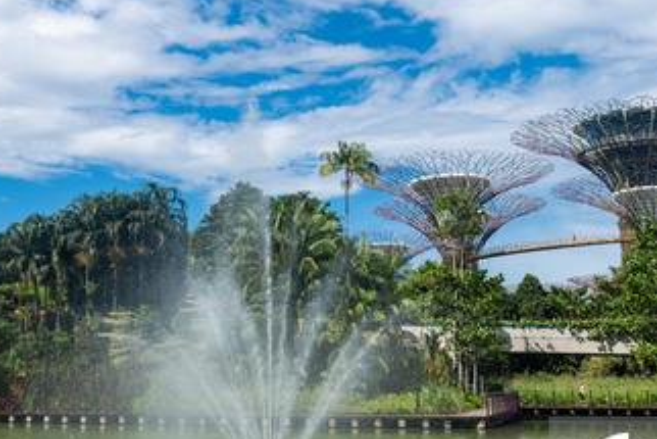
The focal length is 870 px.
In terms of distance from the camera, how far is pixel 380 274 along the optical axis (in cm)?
5529

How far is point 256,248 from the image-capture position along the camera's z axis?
54.6m

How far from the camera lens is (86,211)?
2933 inches

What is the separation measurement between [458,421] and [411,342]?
10581 millimetres

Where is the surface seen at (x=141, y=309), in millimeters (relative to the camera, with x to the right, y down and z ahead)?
(-12978, 6247, 59236)

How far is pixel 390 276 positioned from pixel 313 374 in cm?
853

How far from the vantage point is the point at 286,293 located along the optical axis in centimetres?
5008

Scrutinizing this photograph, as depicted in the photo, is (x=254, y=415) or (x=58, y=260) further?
(x=58, y=260)

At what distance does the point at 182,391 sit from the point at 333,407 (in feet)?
33.0

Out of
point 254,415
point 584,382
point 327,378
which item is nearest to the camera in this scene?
point 254,415

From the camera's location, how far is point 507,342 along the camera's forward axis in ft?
195

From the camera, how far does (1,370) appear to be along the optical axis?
52.5m

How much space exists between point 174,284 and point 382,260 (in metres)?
25.8

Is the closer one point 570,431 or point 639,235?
point 570,431

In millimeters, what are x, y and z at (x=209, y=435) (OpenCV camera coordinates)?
(-5917, 10588, 42560)

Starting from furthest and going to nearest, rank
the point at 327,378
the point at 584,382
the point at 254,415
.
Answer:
the point at 584,382 → the point at 327,378 → the point at 254,415

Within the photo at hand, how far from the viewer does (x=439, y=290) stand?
164ft

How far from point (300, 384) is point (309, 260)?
24.1 feet

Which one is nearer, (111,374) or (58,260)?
(111,374)

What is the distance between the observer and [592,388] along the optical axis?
6023 centimetres

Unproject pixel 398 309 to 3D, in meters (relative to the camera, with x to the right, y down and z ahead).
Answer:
(4.34, 5.71, 56.59)

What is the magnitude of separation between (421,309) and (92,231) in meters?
32.9

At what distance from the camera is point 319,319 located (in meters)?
52.6
